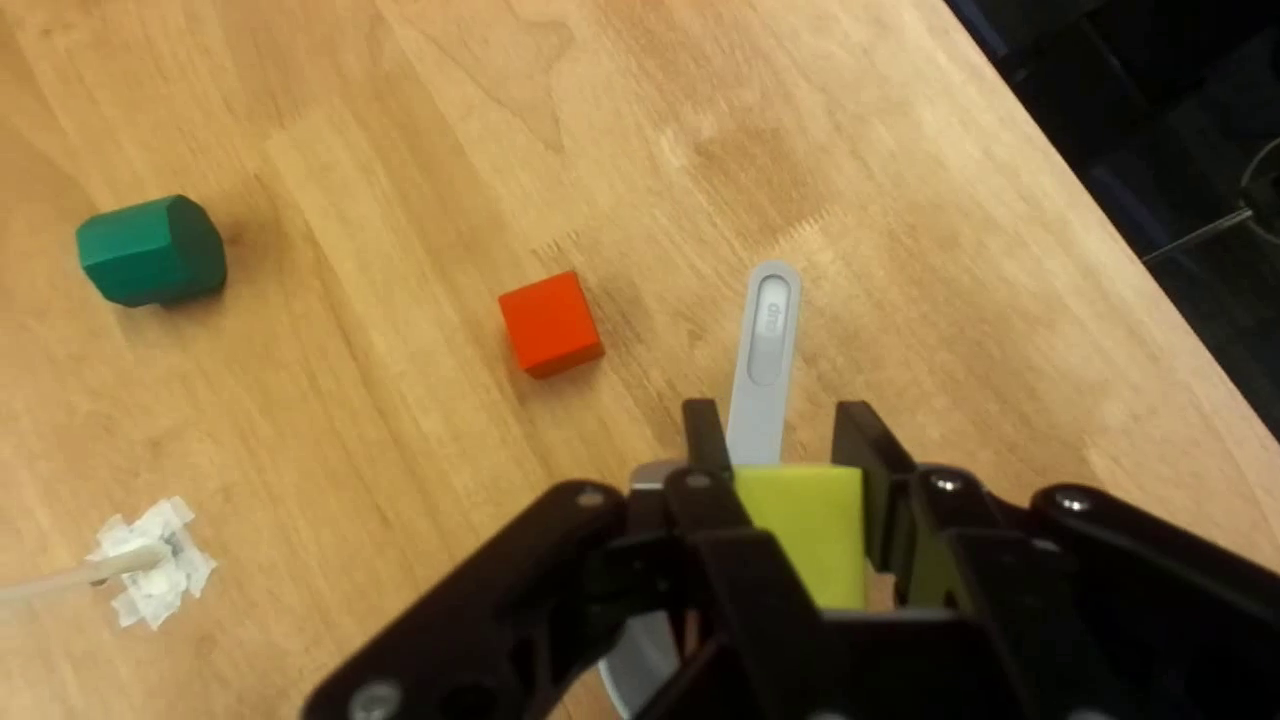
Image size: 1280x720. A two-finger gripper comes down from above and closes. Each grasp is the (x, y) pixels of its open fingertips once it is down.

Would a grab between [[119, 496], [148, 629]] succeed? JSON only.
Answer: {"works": true}

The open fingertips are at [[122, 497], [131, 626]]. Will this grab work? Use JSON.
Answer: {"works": true}

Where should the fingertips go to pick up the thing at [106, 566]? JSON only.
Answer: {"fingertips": [[99, 534], [113, 604]]}

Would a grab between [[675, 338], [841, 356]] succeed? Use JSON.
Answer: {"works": true}

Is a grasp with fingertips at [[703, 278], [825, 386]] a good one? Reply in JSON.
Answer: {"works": true}

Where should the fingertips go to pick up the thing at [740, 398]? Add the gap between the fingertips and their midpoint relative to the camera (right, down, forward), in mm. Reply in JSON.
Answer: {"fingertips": [[702, 358], [807, 376]], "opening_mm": 41, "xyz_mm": [43, 2, 284]}

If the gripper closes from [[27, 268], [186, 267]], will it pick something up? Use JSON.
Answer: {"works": false, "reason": "finger_hits_object"}

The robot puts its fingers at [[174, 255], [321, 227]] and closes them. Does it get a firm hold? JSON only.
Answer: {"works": false, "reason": "finger_hits_object"}

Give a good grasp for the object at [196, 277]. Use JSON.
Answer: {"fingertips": [[166, 186], [169, 345]]}

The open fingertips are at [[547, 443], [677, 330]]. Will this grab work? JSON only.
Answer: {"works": false, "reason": "slips"}

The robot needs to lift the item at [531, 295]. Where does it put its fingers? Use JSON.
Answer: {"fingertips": [[495, 354], [617, 309]]}

